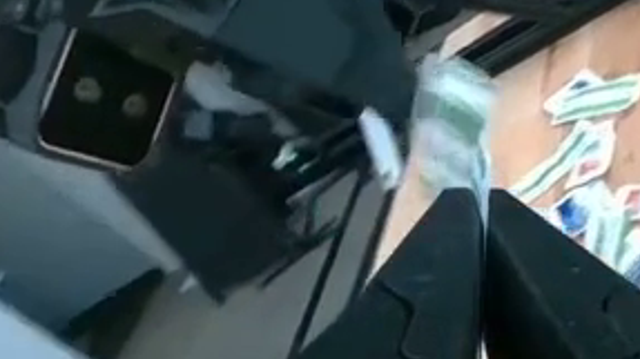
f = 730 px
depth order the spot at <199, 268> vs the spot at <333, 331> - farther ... the spot at <199, 268>
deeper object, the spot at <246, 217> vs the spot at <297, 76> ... the spot at <246, 217>
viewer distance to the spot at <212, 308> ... 3.5 metres
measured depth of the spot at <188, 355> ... 3.4 metres
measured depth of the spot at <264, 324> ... 3.0 metres
